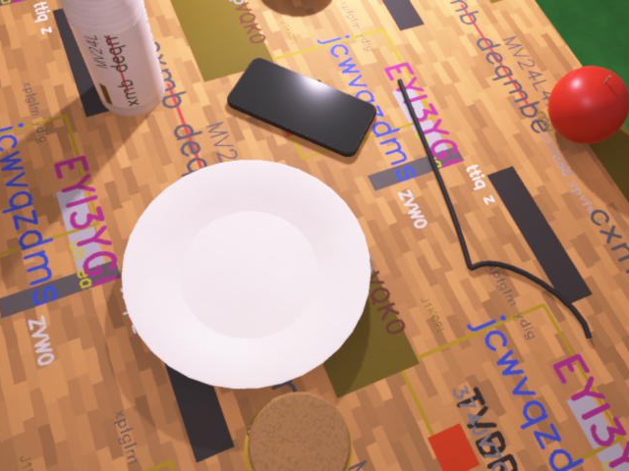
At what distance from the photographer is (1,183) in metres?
0.615

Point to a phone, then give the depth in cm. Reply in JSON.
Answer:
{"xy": [303, 106], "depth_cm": 66.6}

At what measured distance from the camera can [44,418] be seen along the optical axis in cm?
52.3

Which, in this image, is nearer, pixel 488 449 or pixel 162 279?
pixel 488 449

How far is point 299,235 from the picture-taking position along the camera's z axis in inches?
23.79

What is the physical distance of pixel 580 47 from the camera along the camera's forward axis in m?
1.603

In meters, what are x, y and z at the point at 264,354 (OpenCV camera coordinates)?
(-0.044, 0.107, 0.546)

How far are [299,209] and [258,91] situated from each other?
152mm

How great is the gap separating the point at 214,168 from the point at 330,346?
21.3 cm

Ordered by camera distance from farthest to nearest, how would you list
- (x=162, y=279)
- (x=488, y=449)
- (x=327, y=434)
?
(x=162, y=279)
(x=488, y=449)
(x=327, y=434)

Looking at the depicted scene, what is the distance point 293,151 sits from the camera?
651 mm

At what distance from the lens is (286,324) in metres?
0.565

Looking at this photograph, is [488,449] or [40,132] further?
[40,132]

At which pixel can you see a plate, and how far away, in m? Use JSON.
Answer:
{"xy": [246, 274], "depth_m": 0.584}

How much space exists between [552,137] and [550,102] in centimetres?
4.5

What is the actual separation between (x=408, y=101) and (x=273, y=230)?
21.9cm

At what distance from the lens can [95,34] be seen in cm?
54.8

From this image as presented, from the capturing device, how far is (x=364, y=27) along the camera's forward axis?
73.1cm

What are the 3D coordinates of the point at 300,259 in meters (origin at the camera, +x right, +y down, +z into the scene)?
(-0.014, 0.023, 0.594)
